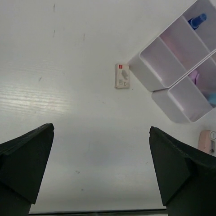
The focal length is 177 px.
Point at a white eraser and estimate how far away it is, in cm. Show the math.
Location: (121, 75)
Edge pixels: (122, 63), (122, 88)
Size in the image = 88 - 63 = 25 px
True size ≈ 5.6 cm
Distance from the camera = focal length × true size / size in the image = 177 × 5.6 / 25 = 39.6 cm
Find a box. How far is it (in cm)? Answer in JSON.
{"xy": [168, 108], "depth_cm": 40.6}
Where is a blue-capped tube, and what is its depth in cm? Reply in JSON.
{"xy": [197, 20], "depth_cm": 32.2}
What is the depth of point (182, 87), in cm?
38.7
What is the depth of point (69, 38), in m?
0.382
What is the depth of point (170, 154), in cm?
9.7
